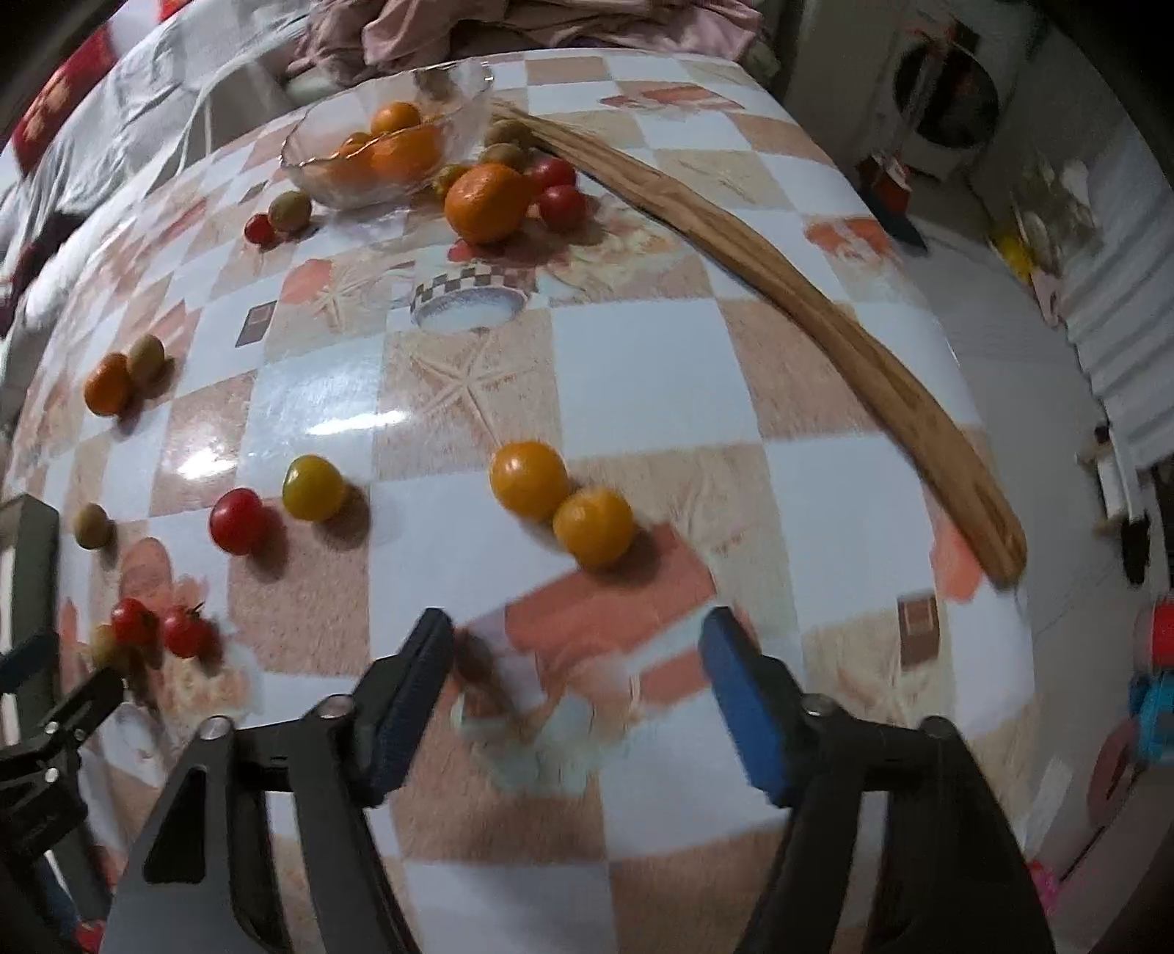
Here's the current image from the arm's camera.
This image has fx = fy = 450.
The real width of the yellow-orange tomato at pixel (527, 475) is roughly 2.3 centimetres.
The red tomato at pixel (238, 518) sits 12.2 centimetres from the camera.
The yellow-orange tomato at pixel (527, 475) has a depth from the camera of 12.2 centimetres.
In the real scene, the yellow-orange tomato at pixel (527, 475) and the long wooden stick at pixel (882, 382) are separated by 13.3 centimetres, point to point.
